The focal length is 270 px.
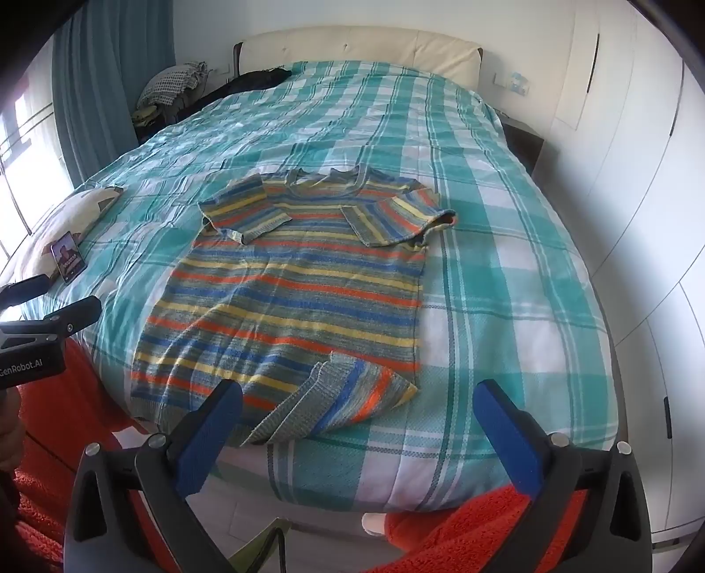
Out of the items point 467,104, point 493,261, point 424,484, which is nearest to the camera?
point 424,484

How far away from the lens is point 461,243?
41.2 centimetres

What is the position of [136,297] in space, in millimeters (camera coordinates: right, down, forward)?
(-348, -8, 325)

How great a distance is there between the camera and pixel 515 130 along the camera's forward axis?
1.169 m

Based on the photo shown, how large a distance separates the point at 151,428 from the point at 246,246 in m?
0.315

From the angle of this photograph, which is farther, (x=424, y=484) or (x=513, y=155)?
(x=513, y=155)

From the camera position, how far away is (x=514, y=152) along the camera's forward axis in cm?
128.9

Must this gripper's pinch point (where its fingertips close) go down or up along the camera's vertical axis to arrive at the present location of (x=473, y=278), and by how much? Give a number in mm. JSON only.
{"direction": "up", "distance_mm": 72}

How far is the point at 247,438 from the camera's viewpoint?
0.796 feet

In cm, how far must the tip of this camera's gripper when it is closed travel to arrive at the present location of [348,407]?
14.5

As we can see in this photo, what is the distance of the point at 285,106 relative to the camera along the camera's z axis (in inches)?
40.76

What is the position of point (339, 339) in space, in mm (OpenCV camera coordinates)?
(-19, 41, 305)

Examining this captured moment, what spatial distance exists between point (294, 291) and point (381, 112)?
101.0cm

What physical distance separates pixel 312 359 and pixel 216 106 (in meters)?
1.789

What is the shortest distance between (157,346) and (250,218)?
25.9 centimetres

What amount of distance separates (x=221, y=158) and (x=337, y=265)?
1.818 ft

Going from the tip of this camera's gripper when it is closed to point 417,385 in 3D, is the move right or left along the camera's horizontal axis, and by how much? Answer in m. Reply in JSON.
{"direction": "right", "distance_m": 0.065}

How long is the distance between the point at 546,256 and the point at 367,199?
0.346 metres

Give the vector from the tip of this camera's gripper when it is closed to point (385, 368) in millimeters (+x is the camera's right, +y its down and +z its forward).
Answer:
(28, 29, 135)

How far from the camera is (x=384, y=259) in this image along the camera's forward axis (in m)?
0.379

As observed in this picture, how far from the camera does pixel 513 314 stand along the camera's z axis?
33.5 centimetres

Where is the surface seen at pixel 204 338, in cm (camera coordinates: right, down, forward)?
(-18.5, 4.4, 29.3)

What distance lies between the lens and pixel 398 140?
682mm

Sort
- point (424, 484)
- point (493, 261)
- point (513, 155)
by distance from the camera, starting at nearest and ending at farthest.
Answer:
1. point (424, 484)
2. point (493, 261)
3. point (513, 155)

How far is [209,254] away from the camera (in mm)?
379

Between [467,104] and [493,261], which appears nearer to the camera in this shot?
[493,261]
